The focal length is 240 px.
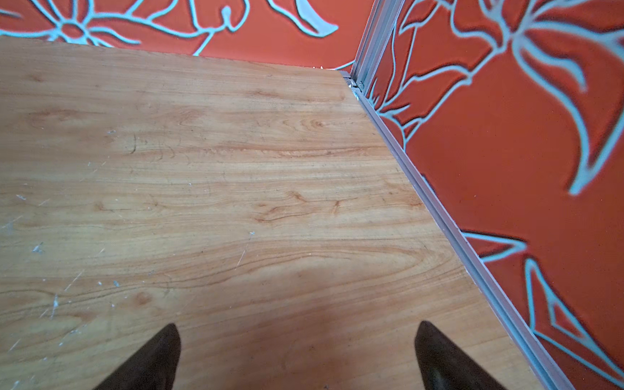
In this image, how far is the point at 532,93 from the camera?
25.6 cm

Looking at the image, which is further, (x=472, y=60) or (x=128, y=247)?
(x=472, y=60)

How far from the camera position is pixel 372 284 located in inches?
7.78

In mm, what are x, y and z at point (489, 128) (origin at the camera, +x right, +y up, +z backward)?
(206, 73, -296)

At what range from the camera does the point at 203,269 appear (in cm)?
17.1

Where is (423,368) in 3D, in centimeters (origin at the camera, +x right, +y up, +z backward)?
(4.2, -6.1, -9.3)

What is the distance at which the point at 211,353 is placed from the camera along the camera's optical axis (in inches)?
5.55

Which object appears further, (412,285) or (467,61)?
(467,61)

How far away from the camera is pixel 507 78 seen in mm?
275

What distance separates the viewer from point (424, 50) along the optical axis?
373 millimetres

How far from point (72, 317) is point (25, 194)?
0.109 m

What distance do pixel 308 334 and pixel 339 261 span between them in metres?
0.060

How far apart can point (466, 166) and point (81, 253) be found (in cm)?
40.1

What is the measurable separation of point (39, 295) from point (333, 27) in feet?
1.592

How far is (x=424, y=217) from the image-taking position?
26.2 centimetres

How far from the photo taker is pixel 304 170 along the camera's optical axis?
0.859ft

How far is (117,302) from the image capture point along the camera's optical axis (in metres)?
0.145

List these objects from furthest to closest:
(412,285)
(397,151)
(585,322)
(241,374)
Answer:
(397,151)
(585,322)
(412,285)
(241,374)

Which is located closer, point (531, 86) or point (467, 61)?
point (531, 86)

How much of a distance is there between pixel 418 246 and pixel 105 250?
25.7cm

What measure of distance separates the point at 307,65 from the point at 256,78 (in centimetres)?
14.4

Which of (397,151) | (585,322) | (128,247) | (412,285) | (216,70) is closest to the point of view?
(128,247)

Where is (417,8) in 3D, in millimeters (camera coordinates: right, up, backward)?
(159, 264, -380)
